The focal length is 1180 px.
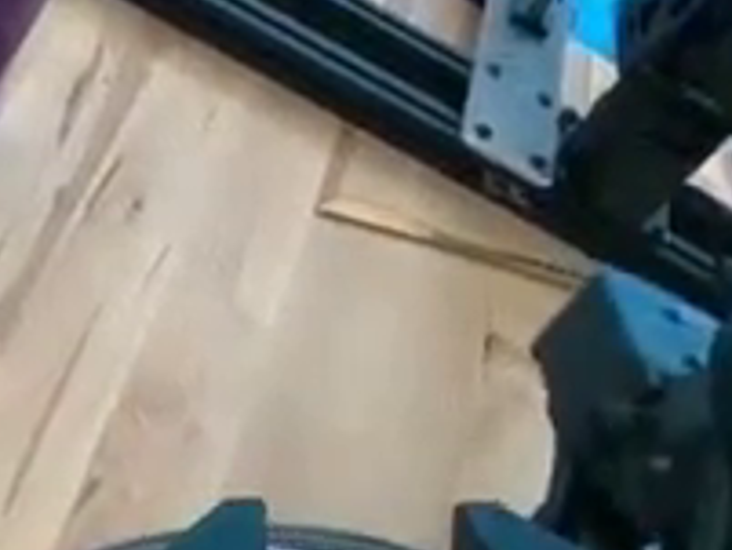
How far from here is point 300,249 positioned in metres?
0.49

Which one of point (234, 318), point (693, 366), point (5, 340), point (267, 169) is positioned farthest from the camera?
point (267, 169)

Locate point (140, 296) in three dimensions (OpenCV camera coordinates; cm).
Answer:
(-8.4, 0.8, 43.4)

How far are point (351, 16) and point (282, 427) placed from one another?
250mm

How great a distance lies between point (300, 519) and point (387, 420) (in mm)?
65

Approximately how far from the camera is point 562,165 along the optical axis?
58.8 centimetres

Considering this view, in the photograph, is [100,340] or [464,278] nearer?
[100,340]

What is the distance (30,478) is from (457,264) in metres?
0.24

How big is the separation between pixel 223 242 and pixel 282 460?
0.330 ft

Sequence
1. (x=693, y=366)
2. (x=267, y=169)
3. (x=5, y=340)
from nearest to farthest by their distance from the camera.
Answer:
(x=693, y=366)
(x=5, y=340)
(x=267, y=169)

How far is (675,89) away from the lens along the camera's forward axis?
1.764ft

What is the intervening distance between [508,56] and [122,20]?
208 mm

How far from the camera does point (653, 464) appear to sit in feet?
1.03

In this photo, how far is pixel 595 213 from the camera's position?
1.915 feet

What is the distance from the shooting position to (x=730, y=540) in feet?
1.02

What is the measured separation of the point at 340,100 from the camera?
1.842 feet

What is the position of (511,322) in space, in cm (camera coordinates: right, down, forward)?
(6.3, 2.2, 52.9)

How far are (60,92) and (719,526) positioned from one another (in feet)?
1.03

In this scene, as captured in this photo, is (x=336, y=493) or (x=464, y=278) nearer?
(x=336, y=493)

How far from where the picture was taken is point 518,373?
51.0 centimetres

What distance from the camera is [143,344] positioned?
42.1 cm

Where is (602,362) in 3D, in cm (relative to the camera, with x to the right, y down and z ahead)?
(6.4, 2.4, 32.7)
